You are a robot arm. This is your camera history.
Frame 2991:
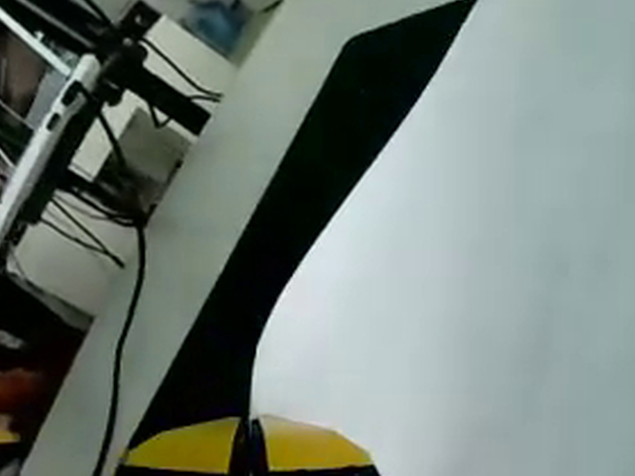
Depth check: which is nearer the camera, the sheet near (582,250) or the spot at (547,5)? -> sheet near (582,250)
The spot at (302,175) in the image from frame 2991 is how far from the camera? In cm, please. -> 26.2
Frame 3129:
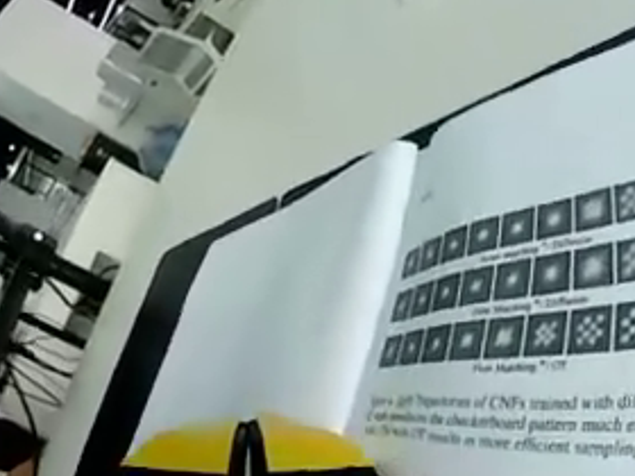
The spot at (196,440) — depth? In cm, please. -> 9.3
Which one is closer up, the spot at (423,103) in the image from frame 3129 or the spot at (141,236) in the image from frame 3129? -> spot at (423,103) in the image from frame 3129
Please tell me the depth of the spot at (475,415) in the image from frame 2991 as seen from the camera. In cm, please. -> 11.8
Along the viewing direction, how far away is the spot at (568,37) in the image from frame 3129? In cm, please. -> 12.5
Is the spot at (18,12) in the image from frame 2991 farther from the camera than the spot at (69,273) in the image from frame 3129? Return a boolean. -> False
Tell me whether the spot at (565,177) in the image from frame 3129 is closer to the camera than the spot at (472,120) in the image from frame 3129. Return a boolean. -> True
